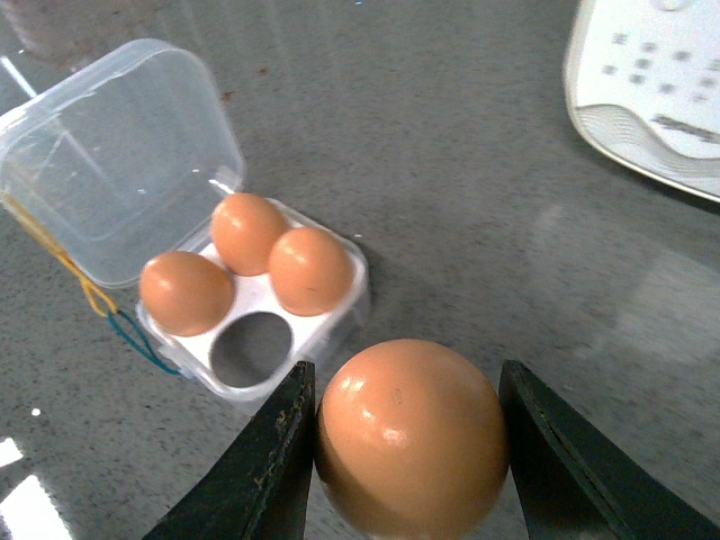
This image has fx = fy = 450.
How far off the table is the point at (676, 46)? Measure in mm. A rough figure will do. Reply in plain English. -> It's 93 mm up.
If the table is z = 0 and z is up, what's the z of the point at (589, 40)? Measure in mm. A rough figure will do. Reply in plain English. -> Its height is 87 mm.
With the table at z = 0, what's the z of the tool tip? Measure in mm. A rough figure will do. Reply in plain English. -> The tips are 120 mm up.
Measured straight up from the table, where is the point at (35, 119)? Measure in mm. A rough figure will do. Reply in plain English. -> It's 140 mm up.
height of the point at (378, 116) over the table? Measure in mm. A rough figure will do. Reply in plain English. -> It's 0 mm up.
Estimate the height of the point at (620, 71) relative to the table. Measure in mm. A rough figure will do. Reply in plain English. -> It's 75 mm up.
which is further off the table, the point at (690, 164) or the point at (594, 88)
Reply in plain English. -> The point at (594, 88) is higher.
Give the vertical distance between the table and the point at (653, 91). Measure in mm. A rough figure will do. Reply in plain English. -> Its height is 70 mm.
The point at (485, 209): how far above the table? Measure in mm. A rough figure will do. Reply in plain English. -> It's 0 mm up.
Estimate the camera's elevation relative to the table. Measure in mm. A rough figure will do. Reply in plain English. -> The camera is at 214 mm.
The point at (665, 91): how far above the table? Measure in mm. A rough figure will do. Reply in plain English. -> Its height is 71 mm.
